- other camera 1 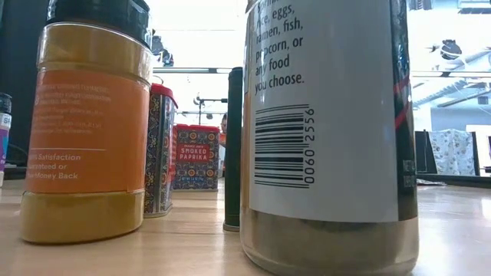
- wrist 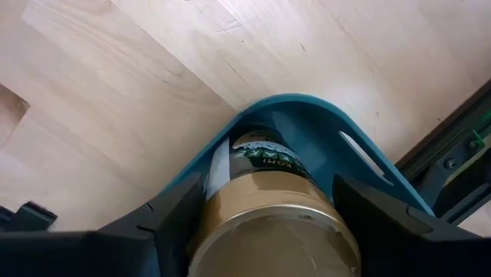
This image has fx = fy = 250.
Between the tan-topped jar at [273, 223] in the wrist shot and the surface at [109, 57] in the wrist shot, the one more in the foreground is the tan-topped jar at [273, 223] in the wrist shot.
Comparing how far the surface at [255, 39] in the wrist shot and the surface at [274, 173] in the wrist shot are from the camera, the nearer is the surface at [274, 173] in the wrist shot.
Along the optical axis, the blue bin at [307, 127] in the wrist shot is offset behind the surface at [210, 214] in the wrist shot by twelve centimetres.
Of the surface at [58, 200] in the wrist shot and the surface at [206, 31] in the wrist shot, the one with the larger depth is the surface at [58, 200] in the wrist shot.
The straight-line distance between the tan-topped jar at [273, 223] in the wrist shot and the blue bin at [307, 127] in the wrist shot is thirteen centimetres.
